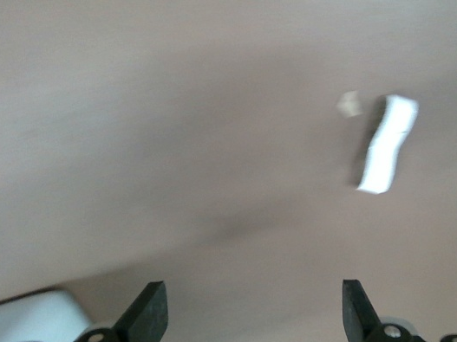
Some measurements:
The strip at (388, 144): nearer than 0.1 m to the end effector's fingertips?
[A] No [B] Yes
A
